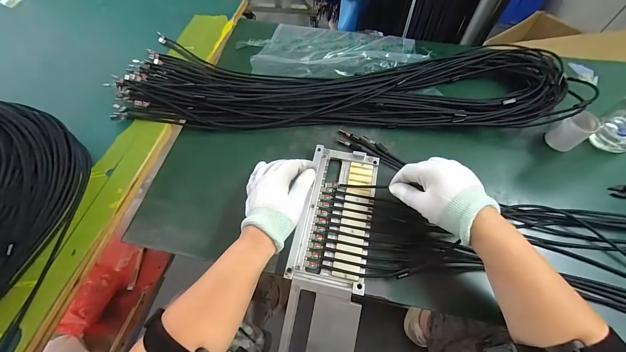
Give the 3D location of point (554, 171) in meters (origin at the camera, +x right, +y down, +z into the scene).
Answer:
(0.377, -0.008, 0.433)

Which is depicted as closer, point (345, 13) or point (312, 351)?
point (312, 351)

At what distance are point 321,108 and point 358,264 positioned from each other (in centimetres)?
25.8

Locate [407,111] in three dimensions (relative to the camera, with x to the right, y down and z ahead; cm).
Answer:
(15.9, -10.9, 47.0)

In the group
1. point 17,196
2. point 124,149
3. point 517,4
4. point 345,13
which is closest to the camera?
point 17,196

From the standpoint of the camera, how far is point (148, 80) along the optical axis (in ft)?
1.560

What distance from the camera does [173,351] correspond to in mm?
263

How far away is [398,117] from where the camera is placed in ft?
1.538

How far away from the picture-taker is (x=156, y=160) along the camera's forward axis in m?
0.437

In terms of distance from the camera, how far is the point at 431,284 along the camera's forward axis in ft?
1.165

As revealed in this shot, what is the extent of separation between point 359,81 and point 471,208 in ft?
0.944

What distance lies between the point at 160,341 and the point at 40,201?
0.813ft

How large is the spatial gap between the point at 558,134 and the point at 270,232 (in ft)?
1.501

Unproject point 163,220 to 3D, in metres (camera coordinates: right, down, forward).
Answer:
(-0.214, 0.063, 0.396)

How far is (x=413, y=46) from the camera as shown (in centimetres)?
55.8

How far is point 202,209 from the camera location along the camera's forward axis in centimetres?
40.2

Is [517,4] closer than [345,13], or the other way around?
[345,13]

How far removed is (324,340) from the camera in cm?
32.7

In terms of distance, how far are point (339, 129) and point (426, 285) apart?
26.6 cm

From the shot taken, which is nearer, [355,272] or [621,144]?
[355,272]

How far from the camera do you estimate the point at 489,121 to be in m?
0.448

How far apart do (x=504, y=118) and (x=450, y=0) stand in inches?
10.32

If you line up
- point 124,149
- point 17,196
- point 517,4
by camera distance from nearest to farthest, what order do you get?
point 17,196 → point 124,149 → point 517,4
